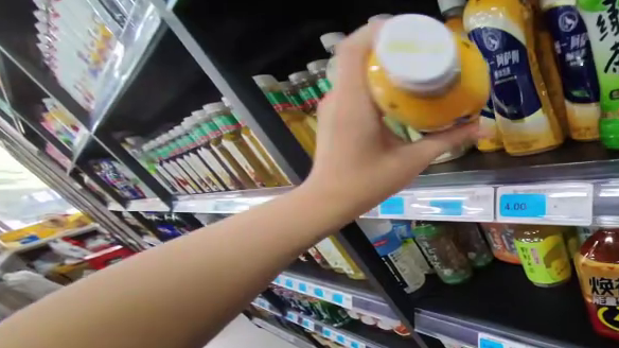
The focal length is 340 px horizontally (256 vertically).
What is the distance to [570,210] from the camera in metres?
0.181

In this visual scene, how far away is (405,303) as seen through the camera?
21.15 inches

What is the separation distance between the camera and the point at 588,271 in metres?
0.252

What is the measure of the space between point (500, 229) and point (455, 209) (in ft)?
0.955

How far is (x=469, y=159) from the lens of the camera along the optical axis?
42.7 cm

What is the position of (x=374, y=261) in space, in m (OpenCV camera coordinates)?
(0.081, 0.171, 0.519)

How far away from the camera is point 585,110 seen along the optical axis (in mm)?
267

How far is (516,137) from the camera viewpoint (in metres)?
0.304

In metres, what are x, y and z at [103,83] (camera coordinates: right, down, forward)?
(-0.320, -0.196, 0.898)

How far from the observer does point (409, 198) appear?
341mm

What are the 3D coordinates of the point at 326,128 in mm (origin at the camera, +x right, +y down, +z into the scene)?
(10, -34, 221)

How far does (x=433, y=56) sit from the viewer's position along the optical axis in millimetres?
133

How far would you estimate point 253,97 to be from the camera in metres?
0.486
